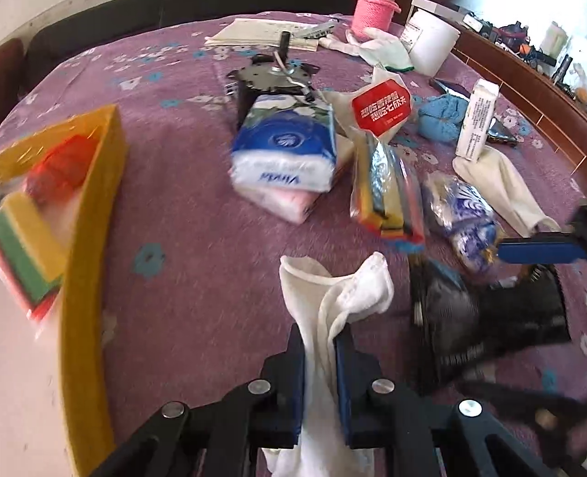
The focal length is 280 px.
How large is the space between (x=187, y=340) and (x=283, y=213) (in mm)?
90

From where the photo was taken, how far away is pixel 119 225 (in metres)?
0.16

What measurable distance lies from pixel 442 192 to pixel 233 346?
169 millimetres

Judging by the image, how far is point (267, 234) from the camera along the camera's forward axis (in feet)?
0.55

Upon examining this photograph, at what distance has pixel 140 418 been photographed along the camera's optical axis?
0.10 metres

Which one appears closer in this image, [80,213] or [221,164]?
[80,213]

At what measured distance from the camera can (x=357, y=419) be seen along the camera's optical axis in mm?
63

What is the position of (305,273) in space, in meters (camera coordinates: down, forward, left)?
(0.016, 0.128, -0.006)

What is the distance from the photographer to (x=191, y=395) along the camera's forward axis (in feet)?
0.36

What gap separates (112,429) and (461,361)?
175 mm

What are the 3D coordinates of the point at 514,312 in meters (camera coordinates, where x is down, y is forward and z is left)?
(0.040, 0.119, -0.123)

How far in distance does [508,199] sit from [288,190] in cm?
19.6

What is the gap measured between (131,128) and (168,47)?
0.29m

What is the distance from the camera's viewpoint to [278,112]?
0.16m

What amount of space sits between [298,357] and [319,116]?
0.14 metres

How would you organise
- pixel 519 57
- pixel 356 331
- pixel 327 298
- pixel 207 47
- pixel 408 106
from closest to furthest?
pixel 327 298 → pixel 356 331 → pixel 408 106 → pixel 207 47 → pixel 519 57

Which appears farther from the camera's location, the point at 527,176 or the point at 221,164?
the point at 527,176

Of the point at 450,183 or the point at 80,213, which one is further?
the point at 450,183

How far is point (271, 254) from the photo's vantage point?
16.0cm

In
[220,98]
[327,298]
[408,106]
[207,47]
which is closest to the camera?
[327,298]

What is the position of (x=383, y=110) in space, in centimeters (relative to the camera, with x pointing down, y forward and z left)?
(-11.4, 22.1, -7.7)

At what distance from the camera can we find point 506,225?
199 mm

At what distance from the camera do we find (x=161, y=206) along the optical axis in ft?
0.57
